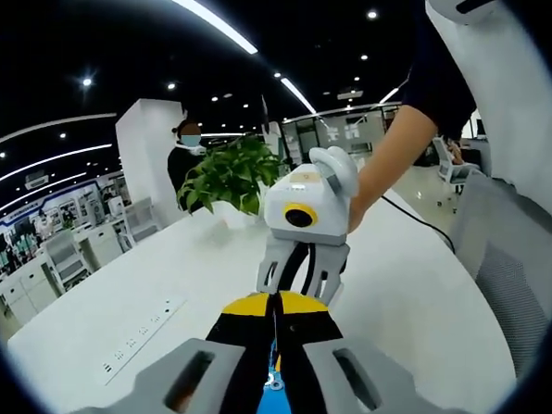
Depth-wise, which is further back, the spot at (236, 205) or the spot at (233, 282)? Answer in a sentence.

The spot at (236, 205) is further away.

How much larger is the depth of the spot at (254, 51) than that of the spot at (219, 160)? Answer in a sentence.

My estimate is 56.3 in.

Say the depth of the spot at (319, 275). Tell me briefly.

Depth: 6.4 in.

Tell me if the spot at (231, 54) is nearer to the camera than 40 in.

Nope.

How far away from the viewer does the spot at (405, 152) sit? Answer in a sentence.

Its depth is about 8.6 in.

